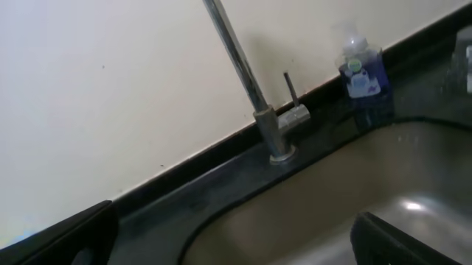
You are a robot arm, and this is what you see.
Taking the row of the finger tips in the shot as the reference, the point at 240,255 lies below it.
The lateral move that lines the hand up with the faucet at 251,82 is 0.4 centimeters right.
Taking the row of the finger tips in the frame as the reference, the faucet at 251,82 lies above it.
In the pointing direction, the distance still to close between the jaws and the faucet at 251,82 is 29.8 centimeters.
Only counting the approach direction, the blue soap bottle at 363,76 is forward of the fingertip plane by 35.3 centimeters.
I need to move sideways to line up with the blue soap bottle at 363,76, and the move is 20.0 centimeters right.
